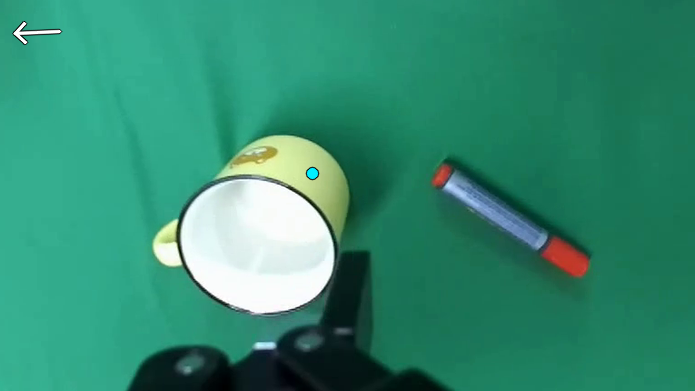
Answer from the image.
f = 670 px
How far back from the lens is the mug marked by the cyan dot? Roughly 417 mm.
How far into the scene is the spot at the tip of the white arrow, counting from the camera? I'd estimate 464 mm.
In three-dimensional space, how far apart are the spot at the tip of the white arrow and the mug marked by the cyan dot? My estimate is 218 mm.
